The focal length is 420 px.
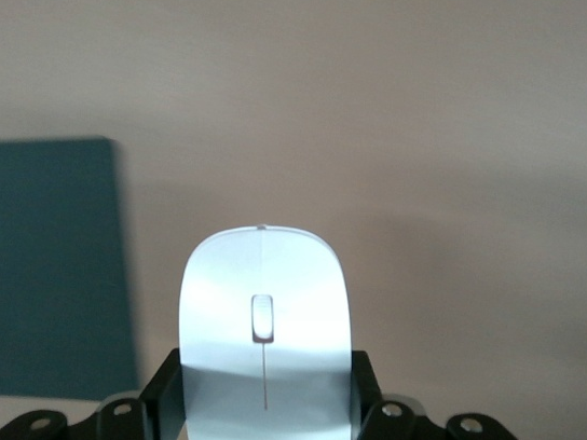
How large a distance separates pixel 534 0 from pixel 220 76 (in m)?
0.19

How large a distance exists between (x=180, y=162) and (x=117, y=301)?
11.7cm

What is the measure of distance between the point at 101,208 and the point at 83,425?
0.21 m

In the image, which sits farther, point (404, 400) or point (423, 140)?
point (423, 140)

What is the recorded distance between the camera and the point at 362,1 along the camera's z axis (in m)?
0.26

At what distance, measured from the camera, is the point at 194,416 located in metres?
0.14

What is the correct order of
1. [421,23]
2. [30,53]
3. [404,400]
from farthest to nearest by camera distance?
[30,53] → [421,23] → [404,400]

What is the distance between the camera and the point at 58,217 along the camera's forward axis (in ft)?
1.00

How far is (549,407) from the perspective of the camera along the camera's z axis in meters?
0.29

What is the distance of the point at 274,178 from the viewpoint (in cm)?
28.1

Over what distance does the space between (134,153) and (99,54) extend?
6.9 centimetres

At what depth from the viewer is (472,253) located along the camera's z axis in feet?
0.90

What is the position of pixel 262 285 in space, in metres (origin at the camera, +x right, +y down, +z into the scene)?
(-0.009, 0.020, 0.129)

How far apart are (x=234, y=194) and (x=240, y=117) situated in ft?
0.17

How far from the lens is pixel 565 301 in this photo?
27.3 cm

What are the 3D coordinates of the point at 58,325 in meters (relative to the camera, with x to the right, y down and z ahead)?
(-0.181, 0.081, 0.320)

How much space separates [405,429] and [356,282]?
183mm

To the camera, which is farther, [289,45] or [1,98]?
[1,98]

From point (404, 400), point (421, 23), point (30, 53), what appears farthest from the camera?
point (30, 53)

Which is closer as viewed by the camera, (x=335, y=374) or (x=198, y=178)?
(x=335, y=374)

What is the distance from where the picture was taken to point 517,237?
0.884 ft

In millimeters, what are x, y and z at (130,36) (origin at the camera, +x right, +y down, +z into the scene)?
(-108, -121, 275)

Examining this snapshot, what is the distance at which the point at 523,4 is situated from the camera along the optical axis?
9.66 inches
